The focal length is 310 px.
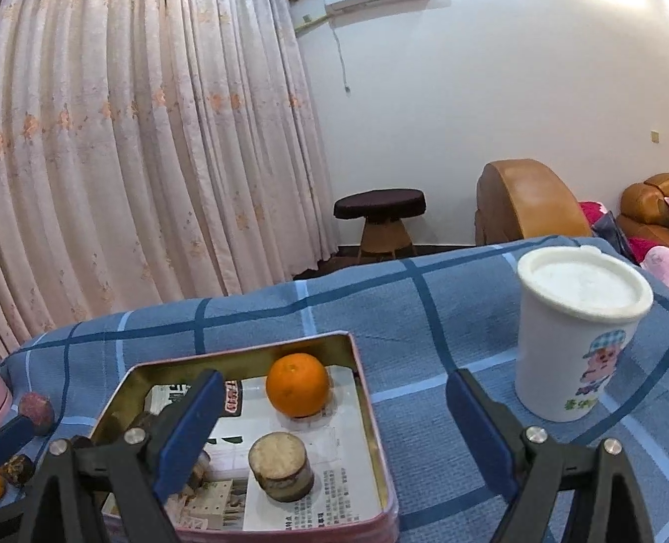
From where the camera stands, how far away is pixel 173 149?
1.117 m

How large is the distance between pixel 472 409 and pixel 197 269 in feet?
4.588

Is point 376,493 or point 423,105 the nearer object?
point 376,493

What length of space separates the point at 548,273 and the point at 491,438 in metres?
0.140

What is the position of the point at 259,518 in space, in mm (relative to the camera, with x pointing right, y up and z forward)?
(-44, -142, 129)

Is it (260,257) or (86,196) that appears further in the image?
(260,257)

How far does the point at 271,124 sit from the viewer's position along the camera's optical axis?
72.00 inches

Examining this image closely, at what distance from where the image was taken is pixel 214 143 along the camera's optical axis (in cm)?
138.4

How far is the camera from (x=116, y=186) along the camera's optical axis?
0.933 m

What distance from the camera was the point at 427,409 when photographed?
19.4 cm

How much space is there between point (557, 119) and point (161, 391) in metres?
2.596

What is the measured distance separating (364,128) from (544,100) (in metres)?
1.457

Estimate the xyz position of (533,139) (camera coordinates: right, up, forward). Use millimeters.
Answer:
(1473, 1010, 1761)

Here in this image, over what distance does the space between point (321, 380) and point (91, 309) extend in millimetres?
1110

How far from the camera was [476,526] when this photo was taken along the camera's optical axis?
0.103 meters

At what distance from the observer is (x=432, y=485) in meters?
0.137

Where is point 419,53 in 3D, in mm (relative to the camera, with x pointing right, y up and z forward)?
(635, 1649, 1793)

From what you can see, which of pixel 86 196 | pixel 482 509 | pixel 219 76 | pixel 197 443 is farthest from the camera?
pixel 219 76

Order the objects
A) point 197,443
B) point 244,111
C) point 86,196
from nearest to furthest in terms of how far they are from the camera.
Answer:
point 197,443, point 86,196, point 244,111

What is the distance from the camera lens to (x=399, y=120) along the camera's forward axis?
6.913ft

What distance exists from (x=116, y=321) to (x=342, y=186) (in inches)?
93.21

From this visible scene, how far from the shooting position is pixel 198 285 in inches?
52.61

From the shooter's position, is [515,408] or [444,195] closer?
[515,408]
